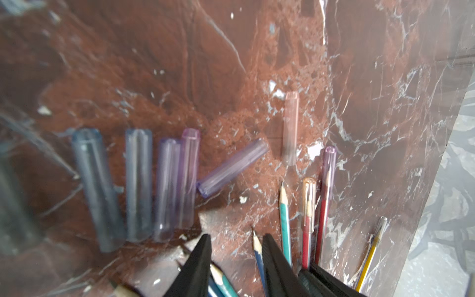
Aligning the claw with the yellow pencil at (370, 254) in the tool frame takes 21.8 cm to the right and 17.7 cm down.
Moving straight along its axis, the tool tip reaches the level of the yellow pencil at (370, 254) after 10.4 cm.
